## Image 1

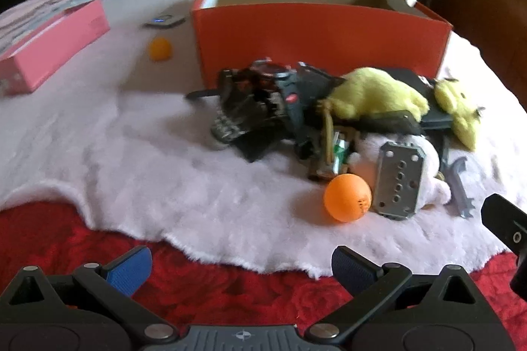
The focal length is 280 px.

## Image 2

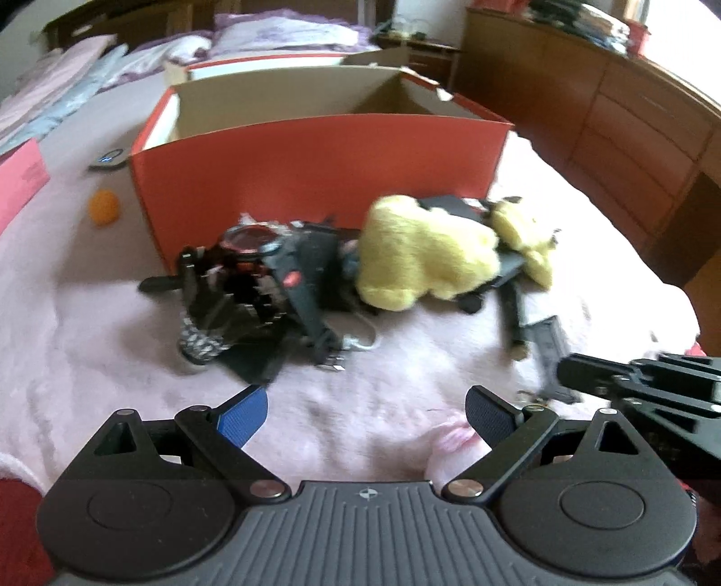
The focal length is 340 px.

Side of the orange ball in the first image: right.
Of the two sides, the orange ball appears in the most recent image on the left.
